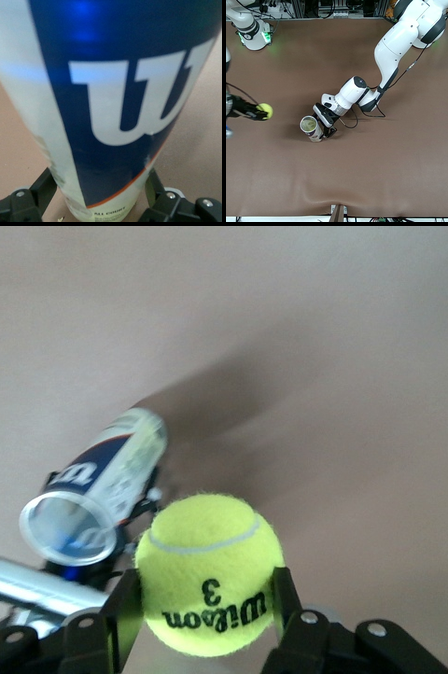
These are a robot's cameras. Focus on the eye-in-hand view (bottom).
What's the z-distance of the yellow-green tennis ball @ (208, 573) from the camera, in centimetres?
about 13.6 centimetres
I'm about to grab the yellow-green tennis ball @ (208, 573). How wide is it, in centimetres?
about 6.0 centimetres
